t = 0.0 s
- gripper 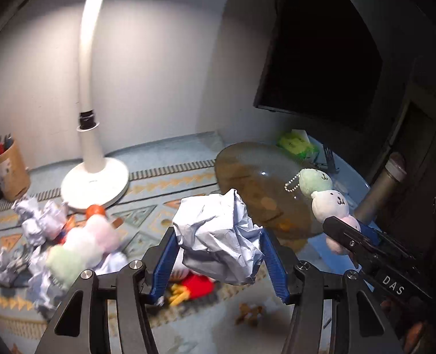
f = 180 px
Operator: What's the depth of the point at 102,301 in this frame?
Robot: approximately 54 mm
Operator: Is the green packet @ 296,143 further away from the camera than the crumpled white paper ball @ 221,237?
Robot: yes
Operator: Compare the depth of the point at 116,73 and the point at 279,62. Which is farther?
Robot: the point at 279,62
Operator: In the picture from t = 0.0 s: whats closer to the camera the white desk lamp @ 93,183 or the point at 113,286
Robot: the point at 113,286
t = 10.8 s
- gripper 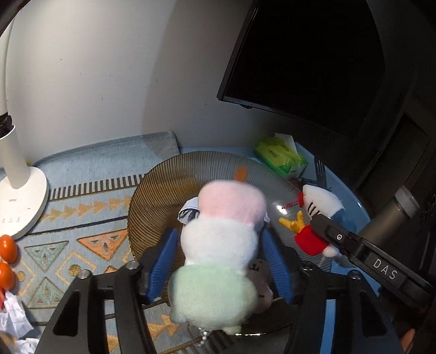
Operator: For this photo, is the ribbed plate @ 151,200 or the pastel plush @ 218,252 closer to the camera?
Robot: the pastel plush
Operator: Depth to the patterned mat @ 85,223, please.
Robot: approximately 194 mm
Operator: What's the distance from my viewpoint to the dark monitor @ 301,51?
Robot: approximately 241 mm
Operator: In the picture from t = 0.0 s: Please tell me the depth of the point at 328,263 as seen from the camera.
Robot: approximately 266 mm
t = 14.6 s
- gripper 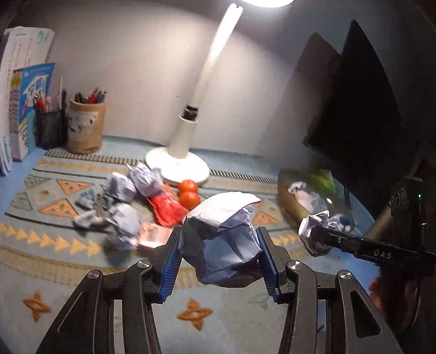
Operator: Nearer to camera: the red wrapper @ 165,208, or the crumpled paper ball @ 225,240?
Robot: the crumpled paper ball
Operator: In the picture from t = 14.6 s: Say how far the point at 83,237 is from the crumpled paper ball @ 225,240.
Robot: approximately 219 mm
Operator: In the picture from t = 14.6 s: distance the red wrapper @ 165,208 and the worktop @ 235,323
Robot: approximately 202 mm
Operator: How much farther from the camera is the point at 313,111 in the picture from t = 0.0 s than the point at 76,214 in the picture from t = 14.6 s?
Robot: 266 mm
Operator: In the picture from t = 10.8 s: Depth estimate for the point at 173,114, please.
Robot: approximately 346 mm
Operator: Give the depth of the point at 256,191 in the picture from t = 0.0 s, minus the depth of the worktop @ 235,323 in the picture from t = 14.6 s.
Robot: 221 mm
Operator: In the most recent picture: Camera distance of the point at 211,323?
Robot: approximately 157 mm
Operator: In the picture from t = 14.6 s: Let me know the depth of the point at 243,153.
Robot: approximately 589 mm
